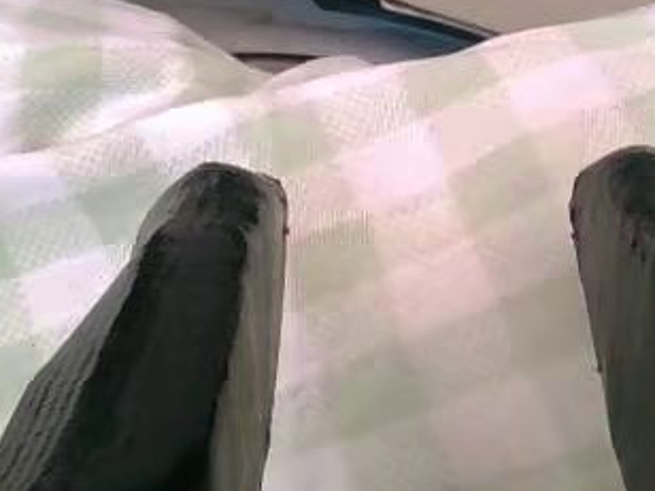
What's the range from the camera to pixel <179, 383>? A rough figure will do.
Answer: The camera is 6 cm from pixel <179, 383>.
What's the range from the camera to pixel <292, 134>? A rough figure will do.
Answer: The camera is 13 cm from pixel <292, 134>.
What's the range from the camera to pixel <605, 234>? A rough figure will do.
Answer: The camera is 9 cm from pixel <605, 234>.
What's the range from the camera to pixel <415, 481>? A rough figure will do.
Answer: The camera is 12 cm from pixel <415, 481>.
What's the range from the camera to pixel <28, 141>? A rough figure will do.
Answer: The camera is 14 cm from pixel <28, 141>.
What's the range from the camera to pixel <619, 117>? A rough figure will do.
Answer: The camera is 13 cm from pixel <619, 117>.
